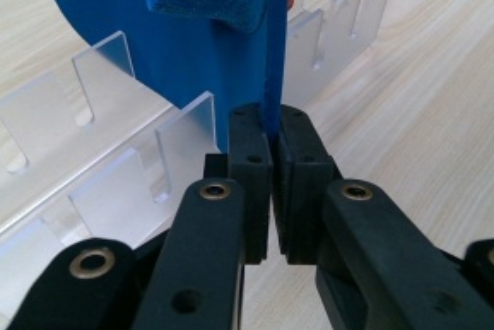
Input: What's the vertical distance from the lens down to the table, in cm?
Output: Approx. 17.8 cm.
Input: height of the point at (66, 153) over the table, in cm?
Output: Approx. 1.9 cm.
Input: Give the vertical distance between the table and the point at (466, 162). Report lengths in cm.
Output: Approx. 0.0 cm.
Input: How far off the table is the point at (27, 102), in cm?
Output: Approx. 5.8 cm.
